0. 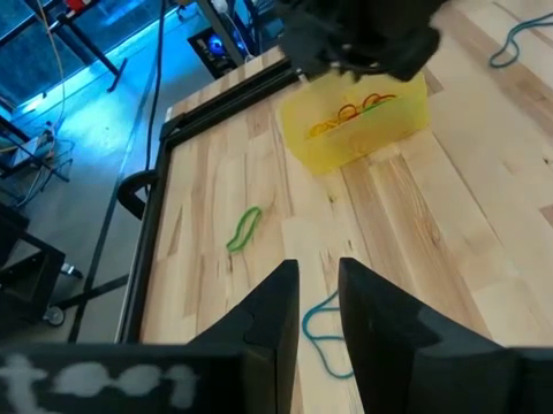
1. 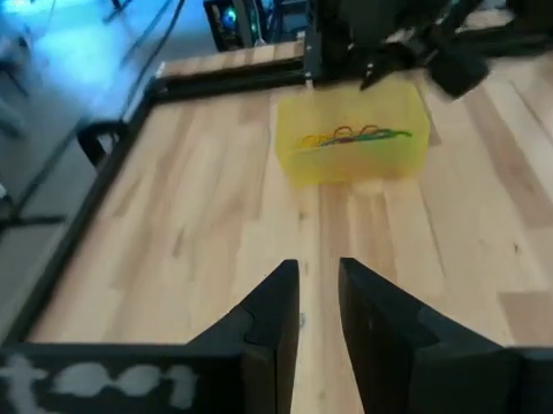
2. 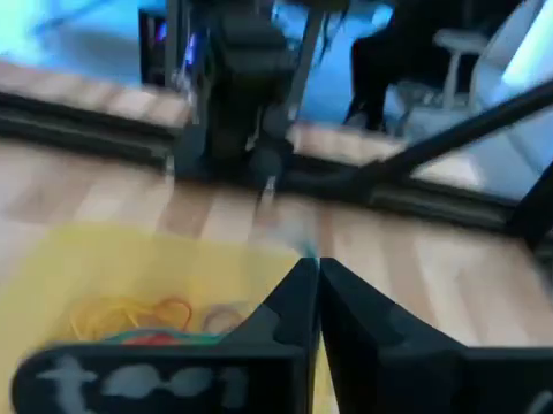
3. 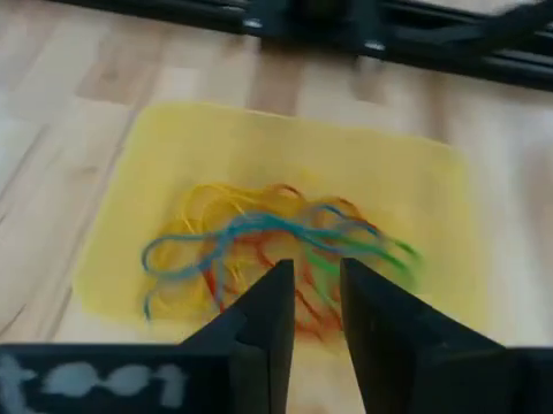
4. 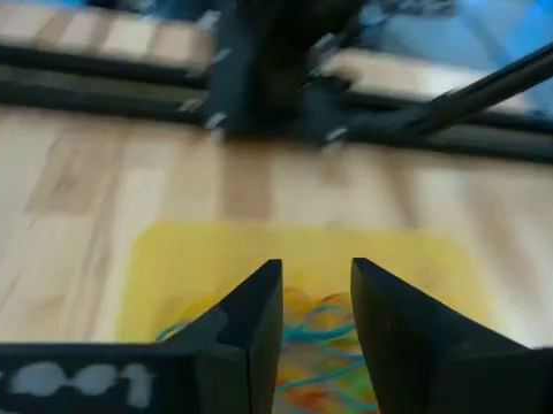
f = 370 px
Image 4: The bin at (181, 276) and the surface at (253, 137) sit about 162 mm from each other.
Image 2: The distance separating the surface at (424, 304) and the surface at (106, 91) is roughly 508 mm.
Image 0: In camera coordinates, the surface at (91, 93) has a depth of 4615 mm.
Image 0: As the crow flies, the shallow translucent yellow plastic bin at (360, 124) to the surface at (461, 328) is 418 mm.
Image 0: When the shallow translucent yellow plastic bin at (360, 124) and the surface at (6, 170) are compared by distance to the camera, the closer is the shallow translucent yellow plastic bin at (360, 124).
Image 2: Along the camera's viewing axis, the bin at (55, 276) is 249 mm out.
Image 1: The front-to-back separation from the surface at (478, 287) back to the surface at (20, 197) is 1752 mm.
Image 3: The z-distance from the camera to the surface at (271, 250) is 242 mm.
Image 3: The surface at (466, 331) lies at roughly 63 mm from the camera.
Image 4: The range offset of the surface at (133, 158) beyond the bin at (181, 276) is 68 mm.
